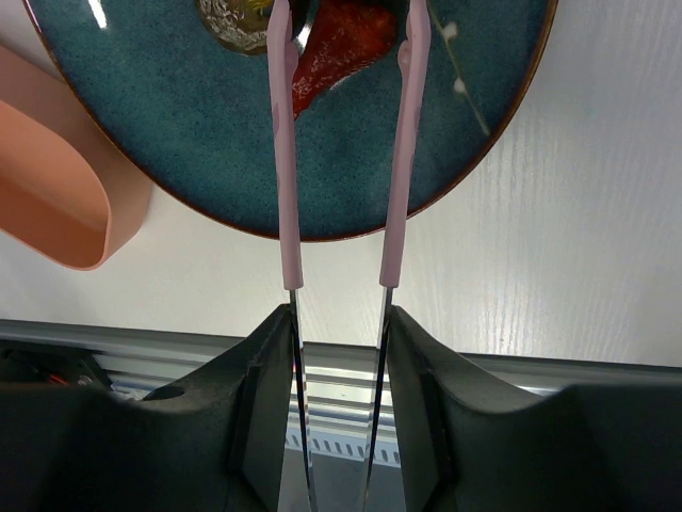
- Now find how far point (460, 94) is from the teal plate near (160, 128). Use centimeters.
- 14.7 cm
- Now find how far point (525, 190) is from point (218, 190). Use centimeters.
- 15.4 cm
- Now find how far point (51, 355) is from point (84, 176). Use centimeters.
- 26.1 cm
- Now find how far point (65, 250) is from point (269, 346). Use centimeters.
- 23.4 cm
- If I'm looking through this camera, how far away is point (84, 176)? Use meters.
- 0.267 m
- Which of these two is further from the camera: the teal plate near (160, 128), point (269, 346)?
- the teal plate near (160, 128)
